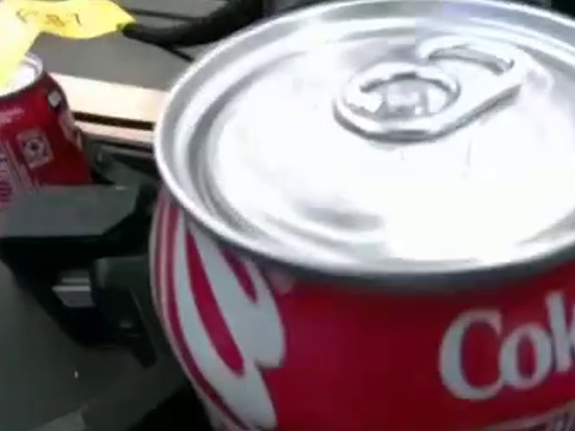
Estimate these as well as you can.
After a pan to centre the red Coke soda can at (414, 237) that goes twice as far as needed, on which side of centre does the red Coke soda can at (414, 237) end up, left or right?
left
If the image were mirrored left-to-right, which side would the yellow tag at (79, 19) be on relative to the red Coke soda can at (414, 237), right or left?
right
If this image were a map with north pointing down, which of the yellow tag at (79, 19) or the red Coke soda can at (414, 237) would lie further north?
the red Coke soda can
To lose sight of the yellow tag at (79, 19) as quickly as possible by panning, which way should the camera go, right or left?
right
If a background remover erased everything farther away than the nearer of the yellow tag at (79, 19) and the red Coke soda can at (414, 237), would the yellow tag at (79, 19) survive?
no
